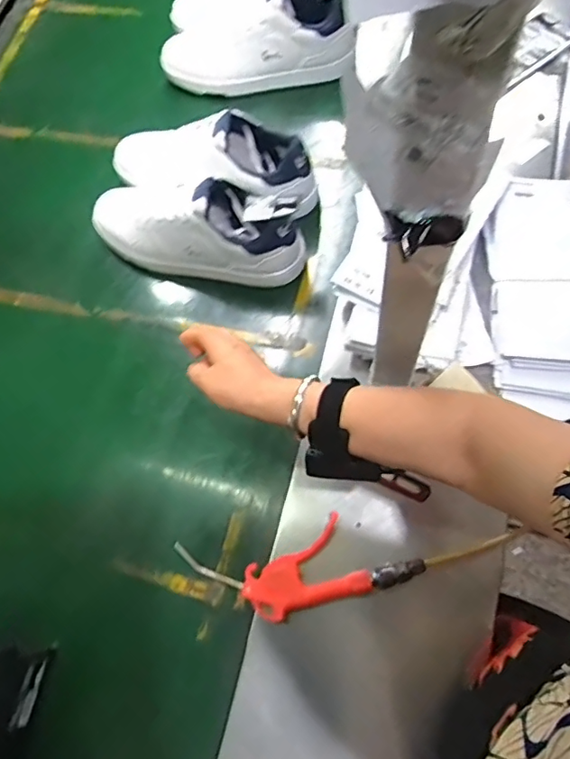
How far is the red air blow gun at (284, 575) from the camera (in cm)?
56.4
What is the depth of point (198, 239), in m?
0.67
